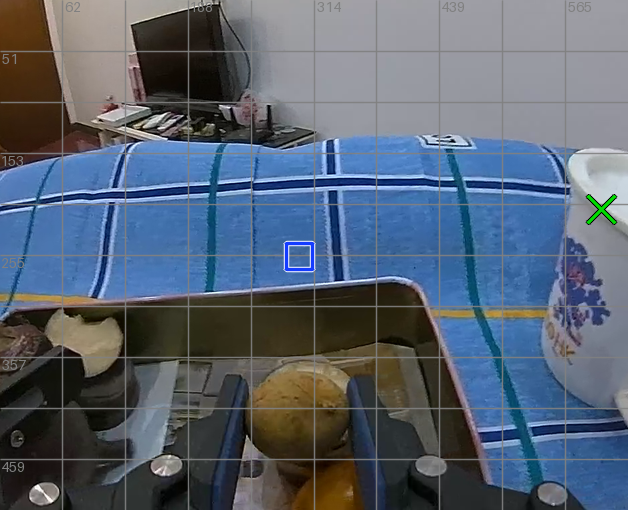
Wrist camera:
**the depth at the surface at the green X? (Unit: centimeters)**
12.0

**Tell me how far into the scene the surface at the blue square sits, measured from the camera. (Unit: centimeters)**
23.9

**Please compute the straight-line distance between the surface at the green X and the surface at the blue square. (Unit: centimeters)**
16.4

